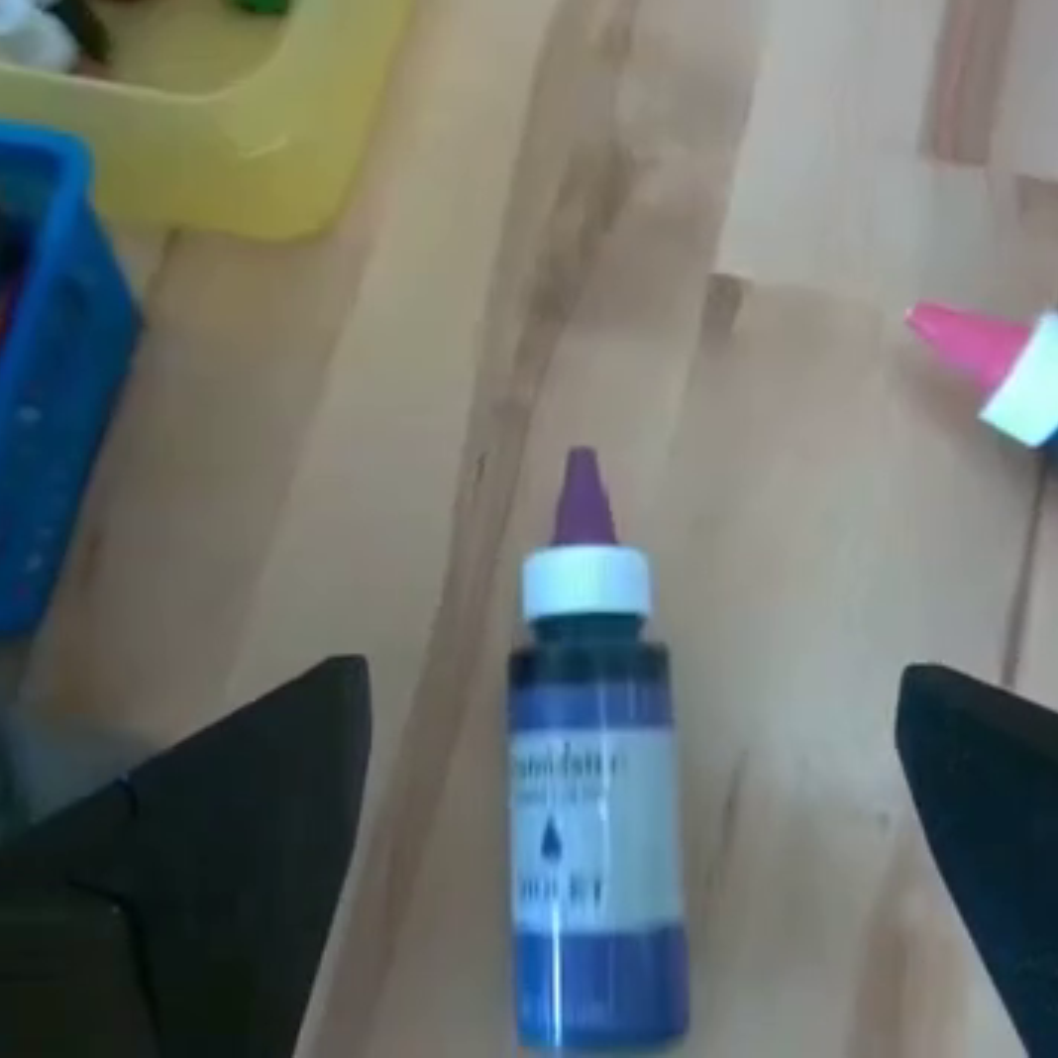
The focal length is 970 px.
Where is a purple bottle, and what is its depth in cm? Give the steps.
Position in the image: (581, 792)
Opposite edges: (510, 754), (677, 745)
Size in the image = √((677 - 510)² + (754 - 745)²) = 167 px
Physical size ≈ 3.3 cm
Distance = focal length · physical size / size in the image = 970 · 3.3 / 167 = 19.2 cm
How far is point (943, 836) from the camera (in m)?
0.10
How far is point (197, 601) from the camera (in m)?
0.23
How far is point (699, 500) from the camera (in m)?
0.23
